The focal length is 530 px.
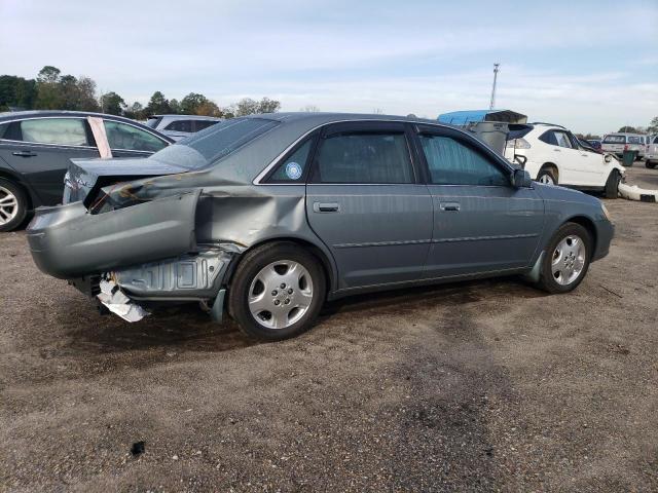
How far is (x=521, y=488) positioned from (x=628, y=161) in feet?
93.5

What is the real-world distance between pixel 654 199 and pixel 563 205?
1057 cm

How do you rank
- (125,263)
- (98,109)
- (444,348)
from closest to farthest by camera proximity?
(125,263)
(444,348)
(98,109)

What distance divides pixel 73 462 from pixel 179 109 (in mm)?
70546

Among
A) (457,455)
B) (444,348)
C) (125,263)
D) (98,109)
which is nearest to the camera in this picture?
(457,455)

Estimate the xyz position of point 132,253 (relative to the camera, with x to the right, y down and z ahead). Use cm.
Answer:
(-120, 4, 320)

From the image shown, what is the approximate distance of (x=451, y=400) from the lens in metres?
3.09

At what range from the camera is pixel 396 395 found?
3.11 metres

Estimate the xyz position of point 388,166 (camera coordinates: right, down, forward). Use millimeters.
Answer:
(462, -623, 4117)

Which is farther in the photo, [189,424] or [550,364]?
[550,364]

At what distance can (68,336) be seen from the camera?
3.77 metres

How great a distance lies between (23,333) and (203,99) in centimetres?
6948

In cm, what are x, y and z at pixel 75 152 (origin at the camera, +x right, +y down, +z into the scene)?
(-338, -126, 702)

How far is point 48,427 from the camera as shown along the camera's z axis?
2.63 meters

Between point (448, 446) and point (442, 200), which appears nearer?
point (448, 446)

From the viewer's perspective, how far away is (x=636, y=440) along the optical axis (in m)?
2.76

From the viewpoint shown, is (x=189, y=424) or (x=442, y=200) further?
(x=442, y=200)

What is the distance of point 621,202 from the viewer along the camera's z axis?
13.0 m

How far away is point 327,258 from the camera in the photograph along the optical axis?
3.84m

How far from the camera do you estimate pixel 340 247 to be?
385 centimetres

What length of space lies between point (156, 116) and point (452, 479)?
15.3m

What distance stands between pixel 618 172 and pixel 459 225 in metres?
11.0

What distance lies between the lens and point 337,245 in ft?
12.6
